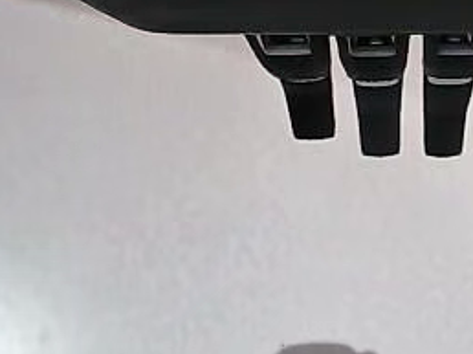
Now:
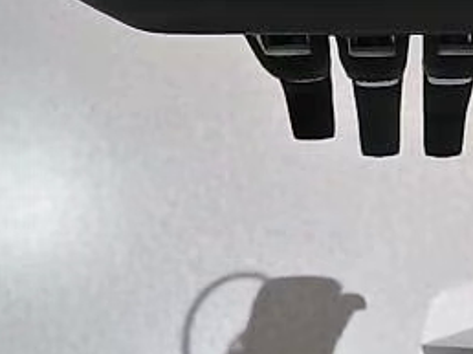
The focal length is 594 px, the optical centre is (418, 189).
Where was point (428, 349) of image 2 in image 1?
out of view
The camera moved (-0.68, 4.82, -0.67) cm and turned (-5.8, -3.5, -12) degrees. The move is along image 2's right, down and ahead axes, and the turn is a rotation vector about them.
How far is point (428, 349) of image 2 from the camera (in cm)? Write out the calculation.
Match in image 1: out of view, so can't triangulate
Depth ≈ 61.9 cm
